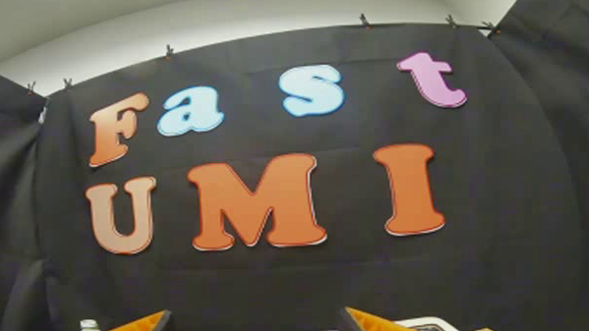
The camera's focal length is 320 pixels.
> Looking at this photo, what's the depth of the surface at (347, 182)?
948 mm
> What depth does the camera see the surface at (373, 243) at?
895 mm
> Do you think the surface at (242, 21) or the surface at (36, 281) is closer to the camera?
The surface at (36, 281)
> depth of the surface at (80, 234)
991 mm
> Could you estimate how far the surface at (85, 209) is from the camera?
1020 mm
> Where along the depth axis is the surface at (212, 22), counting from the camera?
1873 mm
